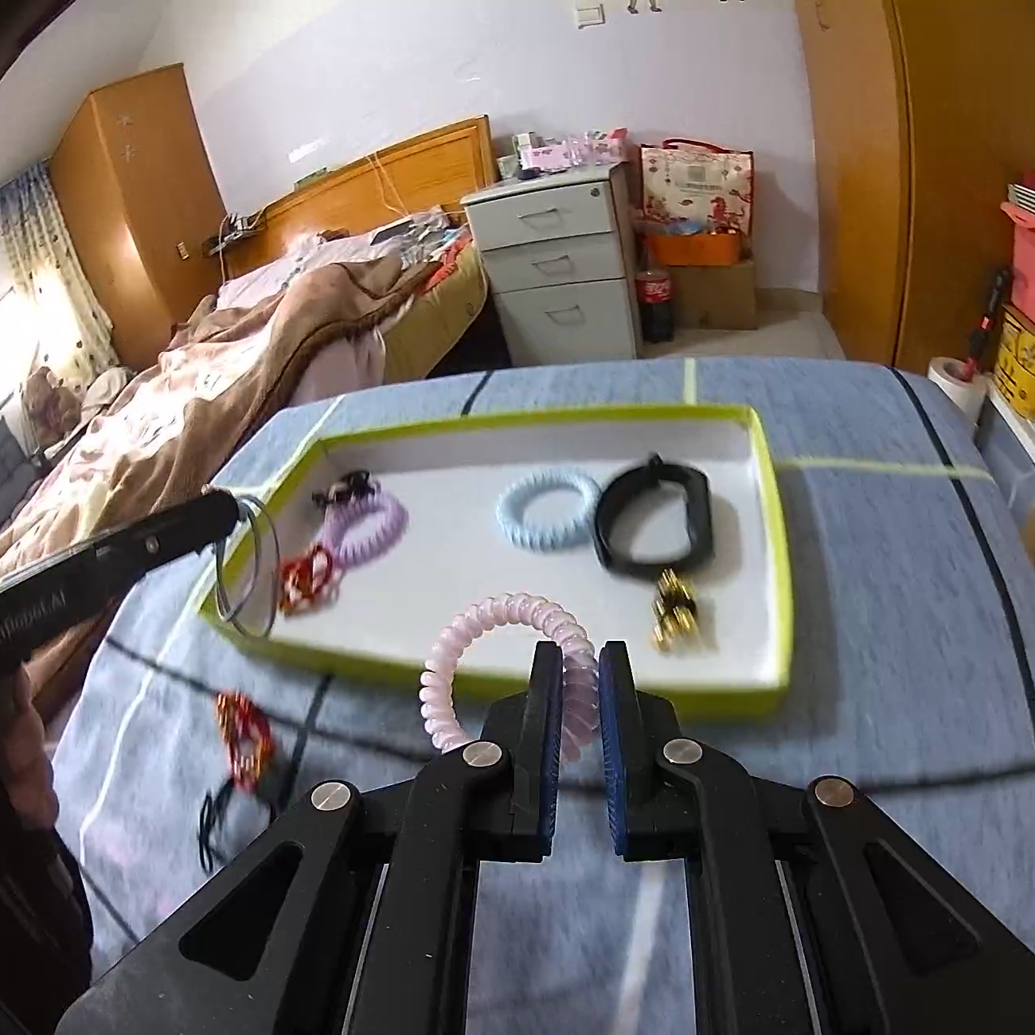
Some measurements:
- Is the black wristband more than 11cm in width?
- no
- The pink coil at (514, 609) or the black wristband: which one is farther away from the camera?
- Of the pink coil at (514, 609) and the black wristband, the one sitting further away is the black wristband.
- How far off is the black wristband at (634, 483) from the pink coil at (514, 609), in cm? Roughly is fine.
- Measured in 3D, the distance from the pink coil at (514, 609) to the black wristband at (634, 483) is 11cm.
